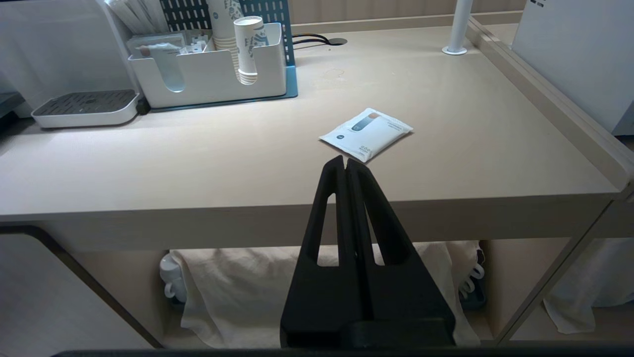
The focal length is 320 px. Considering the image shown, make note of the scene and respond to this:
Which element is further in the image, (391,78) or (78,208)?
(391,78)

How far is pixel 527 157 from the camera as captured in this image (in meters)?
0.479

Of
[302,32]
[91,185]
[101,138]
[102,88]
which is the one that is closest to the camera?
[91,185]

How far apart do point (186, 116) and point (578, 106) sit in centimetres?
69.5

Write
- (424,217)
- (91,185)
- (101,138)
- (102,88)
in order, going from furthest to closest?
1. (102,88)
2. (101,138)
3. (91,185)
4. (424,217)

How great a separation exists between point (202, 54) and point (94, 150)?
0.260 meters

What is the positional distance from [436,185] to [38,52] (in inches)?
30.65

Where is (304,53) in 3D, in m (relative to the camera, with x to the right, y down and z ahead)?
(-0.031, -0.340, 0.853)

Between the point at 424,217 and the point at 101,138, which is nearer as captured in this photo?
the point at 424,217

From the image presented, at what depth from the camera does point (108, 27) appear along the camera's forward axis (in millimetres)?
591

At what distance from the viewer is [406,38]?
2.887 ft

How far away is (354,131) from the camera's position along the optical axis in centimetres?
54.9

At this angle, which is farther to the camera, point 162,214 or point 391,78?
point 391,78

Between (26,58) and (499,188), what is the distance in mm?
876

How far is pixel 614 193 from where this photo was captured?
417 millimetres

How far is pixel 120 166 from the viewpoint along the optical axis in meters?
0.533

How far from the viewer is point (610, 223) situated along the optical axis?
0.470 m

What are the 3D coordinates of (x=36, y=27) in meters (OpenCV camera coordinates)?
(-0.522, -0.288, 0.604)

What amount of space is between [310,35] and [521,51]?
521 millimetres

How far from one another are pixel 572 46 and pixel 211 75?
0.643 metres

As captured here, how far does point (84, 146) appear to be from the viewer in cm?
58.6

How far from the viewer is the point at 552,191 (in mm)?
425

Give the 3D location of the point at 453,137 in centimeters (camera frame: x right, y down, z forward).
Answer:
(22.6, -7.4, 52.9)
